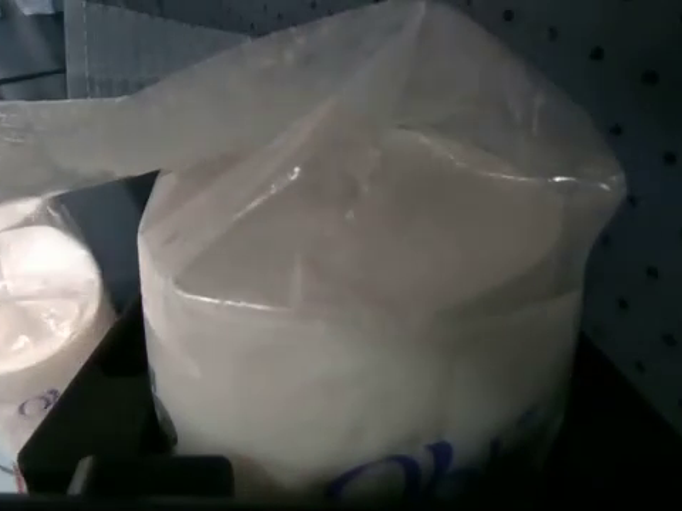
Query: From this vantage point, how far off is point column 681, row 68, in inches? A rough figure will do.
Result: About 9 inches.
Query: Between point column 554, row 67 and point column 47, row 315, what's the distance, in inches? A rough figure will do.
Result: Approximately 11 inches.
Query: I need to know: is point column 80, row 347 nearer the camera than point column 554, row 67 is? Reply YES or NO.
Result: YES.
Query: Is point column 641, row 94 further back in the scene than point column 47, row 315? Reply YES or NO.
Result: YES.
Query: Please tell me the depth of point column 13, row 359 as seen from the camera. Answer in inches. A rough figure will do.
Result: Around 7 inches.
